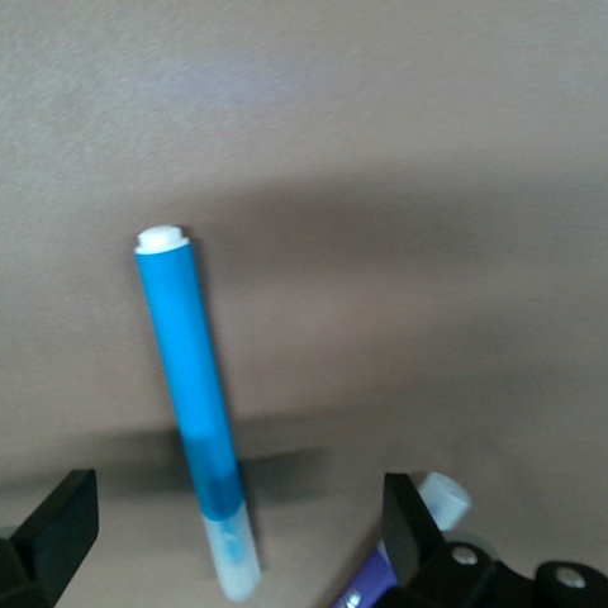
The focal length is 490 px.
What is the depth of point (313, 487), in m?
0.17
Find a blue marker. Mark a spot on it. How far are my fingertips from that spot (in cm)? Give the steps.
Where the fingertips would meet: pixel (245, 484), depth ≈ 16.4 cm
Blue marker: pixel (191, 394), depth ≈ 15.3 cm
Ahead = object depth - fingertip depth = 15.3 - 16.4 = -1.1 cm
Right of the fingertips ≈ -1.6 cm
Down from the fingertips ≈ -3.2 cm
Total distance = √(ahead² + right² + down²) = √((-1.1)² + (-1.6)² + (-3.2)²) = 3.7 cm
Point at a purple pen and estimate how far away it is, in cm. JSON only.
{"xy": [367, 583], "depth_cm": 17.9}
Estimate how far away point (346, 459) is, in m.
0.17
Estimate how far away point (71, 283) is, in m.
0.15
